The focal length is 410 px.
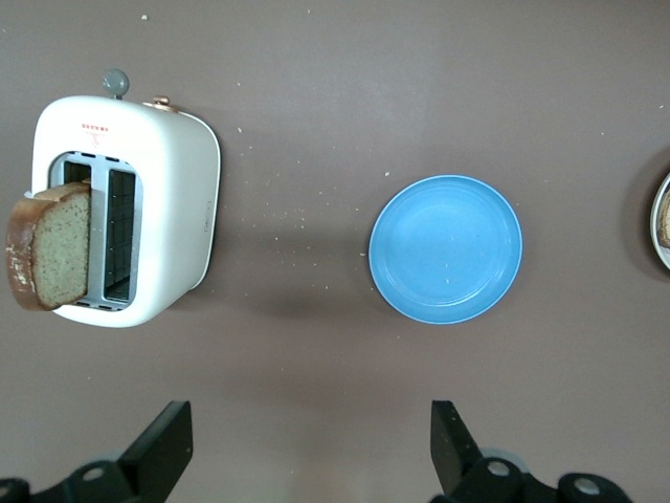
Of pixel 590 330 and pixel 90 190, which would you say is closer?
pixel 90 190

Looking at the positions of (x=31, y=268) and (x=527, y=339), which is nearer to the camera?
(x=31, y=268)

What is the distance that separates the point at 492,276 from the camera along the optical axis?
1.783ft

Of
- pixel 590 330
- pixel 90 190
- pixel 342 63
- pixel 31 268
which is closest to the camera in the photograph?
pixel 31 268

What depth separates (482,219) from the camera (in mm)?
529

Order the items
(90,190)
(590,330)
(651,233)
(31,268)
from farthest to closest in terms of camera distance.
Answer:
(590,330) → (651,233) → (90,190) → (31,268)

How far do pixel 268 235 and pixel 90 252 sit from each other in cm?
21.4

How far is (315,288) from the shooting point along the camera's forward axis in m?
0.562

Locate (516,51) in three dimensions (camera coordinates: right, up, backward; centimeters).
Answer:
(21.7, 24.9, -49.1)

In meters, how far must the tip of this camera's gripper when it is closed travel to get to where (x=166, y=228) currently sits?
0.288

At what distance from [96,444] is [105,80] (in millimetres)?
546

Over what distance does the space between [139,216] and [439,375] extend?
448 millimetres

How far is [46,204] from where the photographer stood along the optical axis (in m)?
0.327

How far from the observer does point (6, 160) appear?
52.6 centimetres

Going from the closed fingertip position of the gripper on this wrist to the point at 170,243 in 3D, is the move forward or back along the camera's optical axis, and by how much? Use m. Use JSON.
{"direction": "forward", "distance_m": 0.236}

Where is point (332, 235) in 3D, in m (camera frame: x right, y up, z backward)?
(-0.008, 0.028, -0.545)

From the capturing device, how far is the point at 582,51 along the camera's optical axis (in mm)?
490

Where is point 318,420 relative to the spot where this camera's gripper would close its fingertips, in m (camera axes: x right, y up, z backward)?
(-0.019, -0.186, -0.446)

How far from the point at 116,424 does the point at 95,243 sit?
0.368 m

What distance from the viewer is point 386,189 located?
530mm

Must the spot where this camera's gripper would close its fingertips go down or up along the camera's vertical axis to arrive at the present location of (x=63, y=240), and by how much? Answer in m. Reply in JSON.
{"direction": "up", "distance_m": 0.076}

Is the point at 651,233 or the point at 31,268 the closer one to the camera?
the point at 31,268

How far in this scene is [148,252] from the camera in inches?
15.17

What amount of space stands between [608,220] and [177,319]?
60.6 centimetres

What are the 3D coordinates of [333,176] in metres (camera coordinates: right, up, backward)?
(-0.006, 0.103, -0.527)

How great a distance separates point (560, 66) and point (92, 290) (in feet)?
1.935

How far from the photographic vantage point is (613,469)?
624mm
